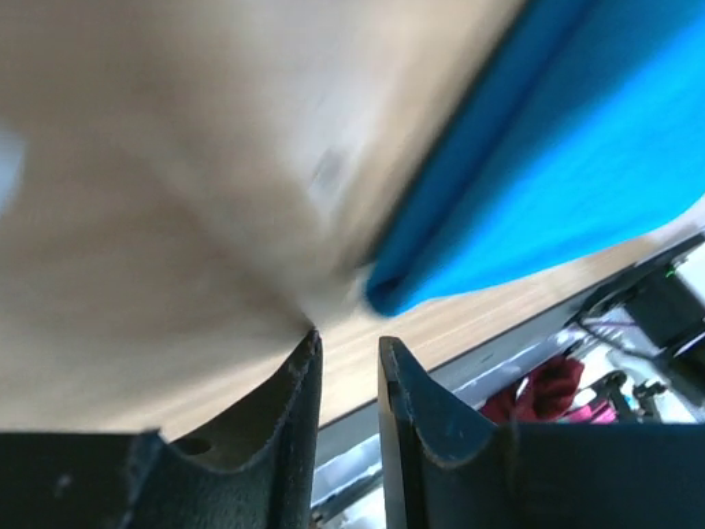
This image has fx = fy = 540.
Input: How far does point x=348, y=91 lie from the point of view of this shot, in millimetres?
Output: roughly 74 mm
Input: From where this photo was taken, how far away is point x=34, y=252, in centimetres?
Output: roughly 6.8 cm
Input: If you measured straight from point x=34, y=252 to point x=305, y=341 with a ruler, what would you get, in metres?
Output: roughly 0.073 m
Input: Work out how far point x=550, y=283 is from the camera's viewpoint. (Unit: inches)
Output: roughly 12.2 in
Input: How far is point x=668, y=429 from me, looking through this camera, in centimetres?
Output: roughly 3.4 cm
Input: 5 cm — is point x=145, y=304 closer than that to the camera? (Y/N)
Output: N
